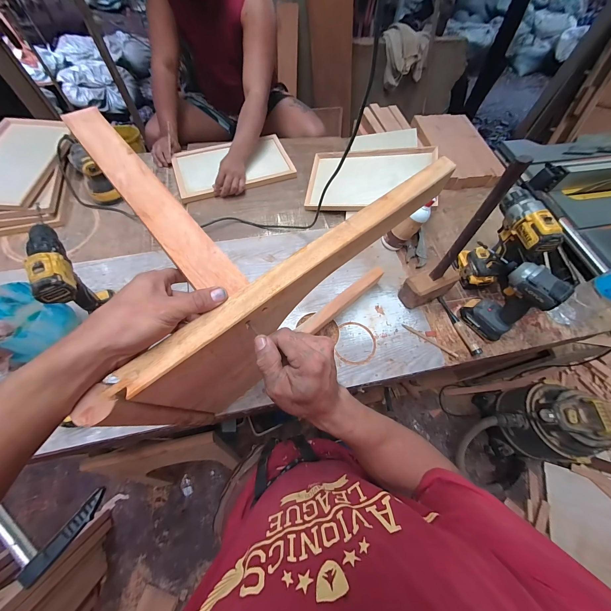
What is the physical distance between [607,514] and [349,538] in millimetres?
1719

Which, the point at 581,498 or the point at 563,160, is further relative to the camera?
the point at 581,498

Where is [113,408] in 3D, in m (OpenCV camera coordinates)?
(-0.170, 0.091, 0.228)

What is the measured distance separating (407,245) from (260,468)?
2.344ft

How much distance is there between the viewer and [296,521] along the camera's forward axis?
1.005 ft

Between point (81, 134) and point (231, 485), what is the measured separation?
663 mm

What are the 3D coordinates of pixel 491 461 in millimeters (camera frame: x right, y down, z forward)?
(927, 780, 1291)

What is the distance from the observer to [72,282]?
477 millimetres

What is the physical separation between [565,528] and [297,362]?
69.58 inches

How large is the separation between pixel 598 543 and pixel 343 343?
5.120 feet

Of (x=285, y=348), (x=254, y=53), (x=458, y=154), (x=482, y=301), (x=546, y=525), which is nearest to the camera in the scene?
(x=285, y=348)

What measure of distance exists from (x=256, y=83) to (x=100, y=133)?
719 mm

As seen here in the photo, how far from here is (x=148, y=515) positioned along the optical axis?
115.1cm

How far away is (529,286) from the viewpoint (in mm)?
527

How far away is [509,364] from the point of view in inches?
45.62

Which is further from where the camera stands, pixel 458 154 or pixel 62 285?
pixel 458 154

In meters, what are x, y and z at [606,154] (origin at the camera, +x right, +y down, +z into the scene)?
(1.266, -0.638, 1.087)

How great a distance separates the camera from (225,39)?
0.907 meters

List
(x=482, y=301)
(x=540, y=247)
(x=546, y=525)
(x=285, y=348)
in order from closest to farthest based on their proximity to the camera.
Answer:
1. (x=285, y=348)
2. (x=540, y=247)
3. (x=482, y=301)
4. (x=546, y=525)

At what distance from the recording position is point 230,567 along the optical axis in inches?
10.74

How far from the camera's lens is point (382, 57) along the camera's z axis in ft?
5.791

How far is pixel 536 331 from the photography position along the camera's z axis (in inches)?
27.66

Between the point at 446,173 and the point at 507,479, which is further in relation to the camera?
the point at 507,479
